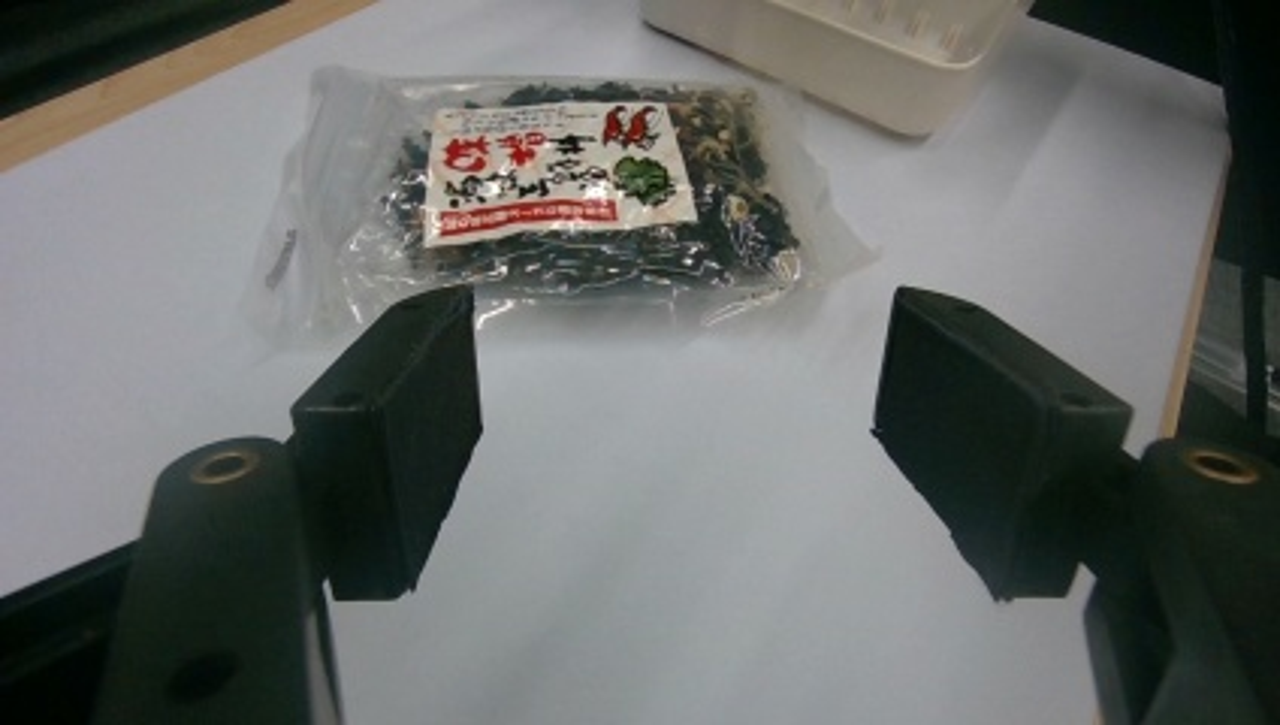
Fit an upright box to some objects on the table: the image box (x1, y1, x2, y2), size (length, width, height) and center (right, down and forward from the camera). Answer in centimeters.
clear plastic food package: [245, 69, 869, 341], [27.1, 17.4, 3.1], [-3.7, -9.1, 32.2] cm

